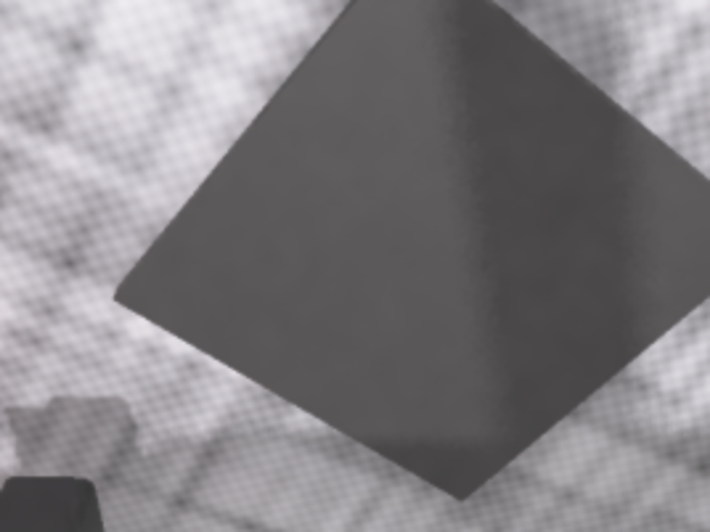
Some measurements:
<question>the depth at the tile at column 438, row 234?</question>
<answer>10.2 centimetres</answer>
<question>Give me the range from the camera to the surface at column 480, row 149.</question>
<answer>9.7 centimetres</answer>
<question>Checking: how far is the surface at column 374, row 226 from the tile at column 438, row 234?</question>
<answer>0.6 centimetres</answer>
<question>Depth of the surface at column 374, row 226 from the viewer?</question>
<answer>10.2 centimetres</answer>
<question>What distance separates the surface at column 459, row 54 from the surface at column 353, row 263?</question>
<answer>2.4 centimetres</answer>
<question>Distance of the surface at column 459, row 54 from camera < 12 centimetres?</question>
<answer>yes</answer>
<question>What's the camera depth reading for the surface at column 115, row 48?</question>
<answer>9.5 centimetres</answer>
<question>I'd like the distance from the camera to the surface at column 507, row 149.</question>
<answer>9.6 centimetres</answer>
